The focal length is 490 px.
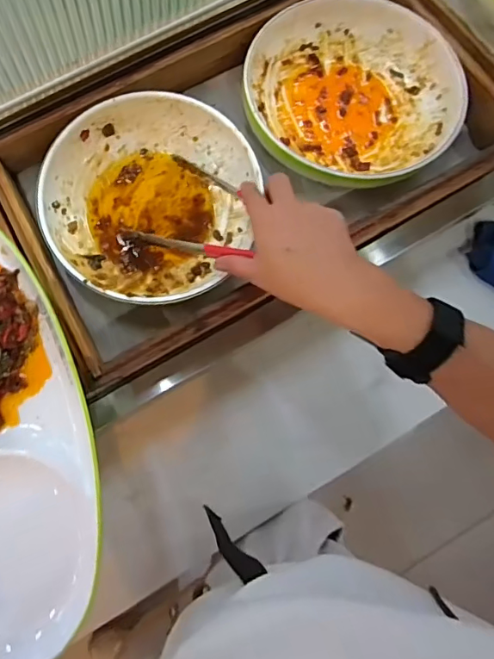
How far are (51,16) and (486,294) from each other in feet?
2.581

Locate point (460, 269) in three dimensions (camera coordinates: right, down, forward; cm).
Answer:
(29.5, -9.6, 77.2)

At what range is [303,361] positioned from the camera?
2.285ft

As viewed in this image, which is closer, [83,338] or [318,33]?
[83,338]

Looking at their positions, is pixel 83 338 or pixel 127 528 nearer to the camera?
pixel 83 338

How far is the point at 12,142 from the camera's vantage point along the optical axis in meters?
0.495

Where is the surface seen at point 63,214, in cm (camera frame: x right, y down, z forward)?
(-21.1, -13.1, 52.8)

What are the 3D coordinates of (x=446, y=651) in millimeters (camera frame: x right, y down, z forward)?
(112, 185, 374)

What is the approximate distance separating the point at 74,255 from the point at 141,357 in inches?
5.69

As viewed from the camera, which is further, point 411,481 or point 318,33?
point 411,481

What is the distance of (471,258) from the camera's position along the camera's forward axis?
30.48 inches

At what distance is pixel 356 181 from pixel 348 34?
0.719ft

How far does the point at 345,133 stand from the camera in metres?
0.610

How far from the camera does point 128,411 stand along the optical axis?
0.651 m

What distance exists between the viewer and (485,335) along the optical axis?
0.408 m

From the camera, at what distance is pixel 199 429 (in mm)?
675

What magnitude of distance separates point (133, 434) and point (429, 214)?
1.831 feet

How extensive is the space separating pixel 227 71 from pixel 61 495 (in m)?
0.522

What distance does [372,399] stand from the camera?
704mm

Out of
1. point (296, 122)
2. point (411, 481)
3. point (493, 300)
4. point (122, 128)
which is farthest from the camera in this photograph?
point (411, 481)

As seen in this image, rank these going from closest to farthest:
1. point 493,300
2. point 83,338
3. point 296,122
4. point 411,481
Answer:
point 83,338
point 296,122
point 493,300
point 411,481

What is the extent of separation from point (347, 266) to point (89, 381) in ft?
0.847

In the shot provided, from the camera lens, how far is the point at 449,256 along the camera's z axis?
2.543 feet
